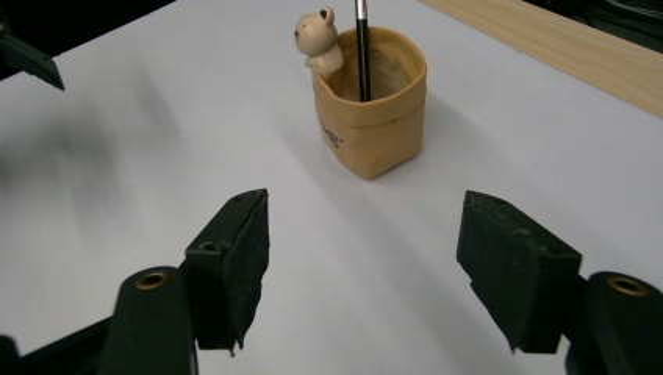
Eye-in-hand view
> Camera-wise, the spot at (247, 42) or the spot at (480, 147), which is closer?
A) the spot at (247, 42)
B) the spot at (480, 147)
B) the spot at (480, 147)
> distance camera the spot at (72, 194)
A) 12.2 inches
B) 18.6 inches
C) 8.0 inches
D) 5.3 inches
A) 12.2 inches
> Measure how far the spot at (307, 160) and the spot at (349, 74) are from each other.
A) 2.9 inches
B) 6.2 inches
A) 2.9 inches
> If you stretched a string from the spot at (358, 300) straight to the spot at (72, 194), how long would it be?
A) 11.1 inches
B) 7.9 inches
A) 11.1 inches
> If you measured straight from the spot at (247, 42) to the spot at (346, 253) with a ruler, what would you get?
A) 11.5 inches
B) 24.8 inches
A) 11.5 inches
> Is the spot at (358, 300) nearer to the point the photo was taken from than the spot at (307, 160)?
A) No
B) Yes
B) Yes
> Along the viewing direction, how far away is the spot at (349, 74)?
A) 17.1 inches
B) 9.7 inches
B) 9.7 inches
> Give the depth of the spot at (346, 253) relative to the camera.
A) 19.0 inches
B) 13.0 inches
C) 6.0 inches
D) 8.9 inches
D) 8.9 inches
